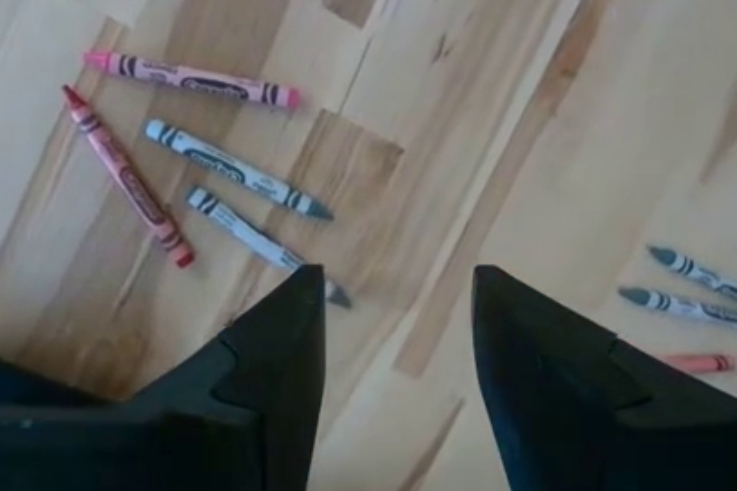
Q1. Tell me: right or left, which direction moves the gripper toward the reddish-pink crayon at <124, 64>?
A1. left

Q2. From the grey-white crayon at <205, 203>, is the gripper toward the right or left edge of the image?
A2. right

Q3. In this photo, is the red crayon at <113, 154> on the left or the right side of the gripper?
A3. left

